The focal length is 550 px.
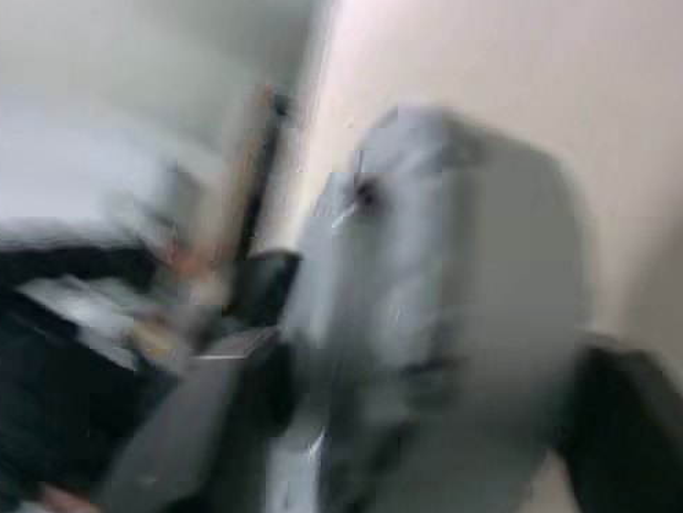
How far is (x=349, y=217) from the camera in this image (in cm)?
10.3

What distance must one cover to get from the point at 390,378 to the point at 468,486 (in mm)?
23

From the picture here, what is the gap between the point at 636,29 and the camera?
0.549 feet

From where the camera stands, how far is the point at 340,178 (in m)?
0.111

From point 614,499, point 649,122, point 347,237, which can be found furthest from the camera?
point 649,122

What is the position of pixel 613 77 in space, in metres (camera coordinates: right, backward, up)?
(0.085, -0.172, 0.056)

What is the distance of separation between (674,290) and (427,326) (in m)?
0.089

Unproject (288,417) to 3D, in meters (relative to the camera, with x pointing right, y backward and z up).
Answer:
(-0.010, -0.101, -0.030)

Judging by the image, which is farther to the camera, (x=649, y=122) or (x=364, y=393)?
(x=649, y=122)

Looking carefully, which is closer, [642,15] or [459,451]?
[459,451]

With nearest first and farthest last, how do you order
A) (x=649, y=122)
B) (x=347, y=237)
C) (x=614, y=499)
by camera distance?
1. (x=614, y=499)
2. (x=347, y=237)
3. (x=649, y=122)

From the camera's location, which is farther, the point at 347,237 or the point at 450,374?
the point at 347,237

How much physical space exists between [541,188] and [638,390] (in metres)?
0.038

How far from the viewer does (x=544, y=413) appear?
0.284 feet

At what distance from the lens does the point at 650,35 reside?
0.162 m

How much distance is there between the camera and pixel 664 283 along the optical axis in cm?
13.8

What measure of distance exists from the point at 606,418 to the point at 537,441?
1.2cm

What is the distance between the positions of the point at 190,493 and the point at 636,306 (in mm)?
127

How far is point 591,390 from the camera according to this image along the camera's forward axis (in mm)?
88

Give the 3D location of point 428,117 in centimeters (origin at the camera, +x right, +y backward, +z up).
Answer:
(1.6, -10.2, 2.6)

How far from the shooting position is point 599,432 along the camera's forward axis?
0.083m

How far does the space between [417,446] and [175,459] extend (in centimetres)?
3.5

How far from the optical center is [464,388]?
0.266ft
